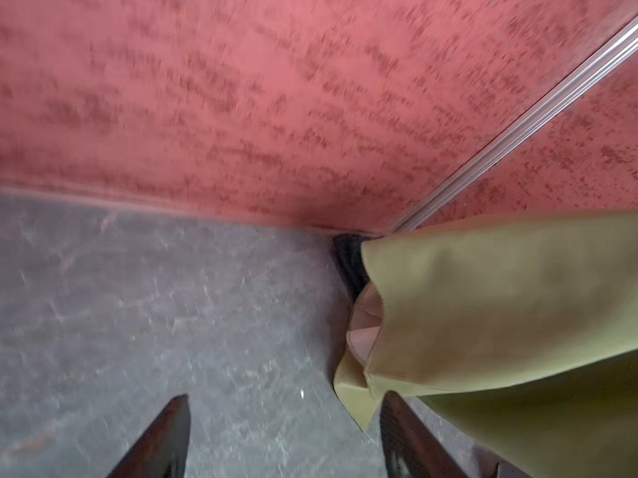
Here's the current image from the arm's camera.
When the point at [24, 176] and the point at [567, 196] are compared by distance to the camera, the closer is the point at [24, 176].
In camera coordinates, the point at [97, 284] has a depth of 33.4cm.
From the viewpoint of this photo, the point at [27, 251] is 30.4cm away.
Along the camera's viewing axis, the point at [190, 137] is 39.6cm out.
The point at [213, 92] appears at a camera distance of 35.8cm.
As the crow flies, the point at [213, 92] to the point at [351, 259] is 40.0cm.
